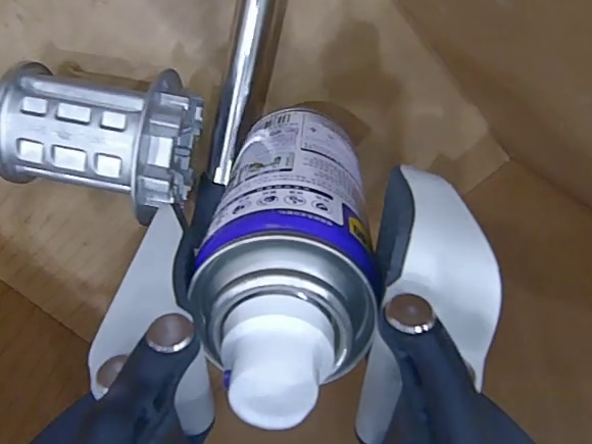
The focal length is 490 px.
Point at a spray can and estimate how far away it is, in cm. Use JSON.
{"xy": [284, 281], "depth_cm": 9.3}
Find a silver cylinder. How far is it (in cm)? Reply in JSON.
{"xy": [257, 22], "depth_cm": 18.3}
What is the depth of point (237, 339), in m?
0.092
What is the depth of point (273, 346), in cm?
8.9
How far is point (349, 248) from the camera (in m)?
0.099
